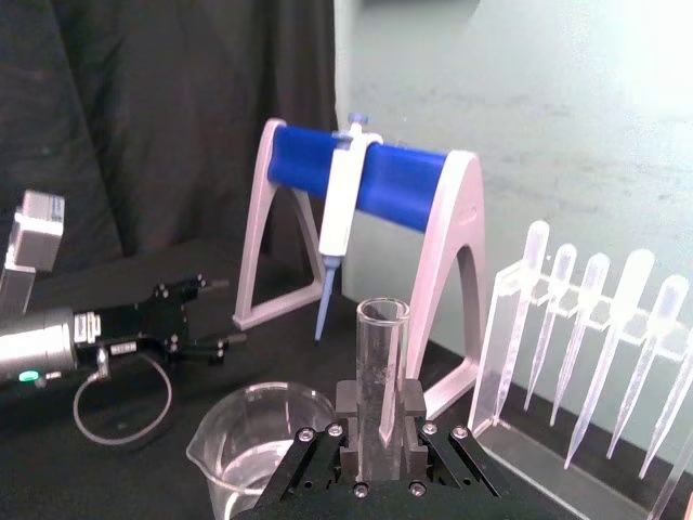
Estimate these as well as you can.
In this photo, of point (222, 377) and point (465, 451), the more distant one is point (222, 377).
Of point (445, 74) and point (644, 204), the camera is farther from point (445, 74).
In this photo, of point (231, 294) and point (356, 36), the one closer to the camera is point (231, 294).
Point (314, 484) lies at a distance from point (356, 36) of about 36.3 in.
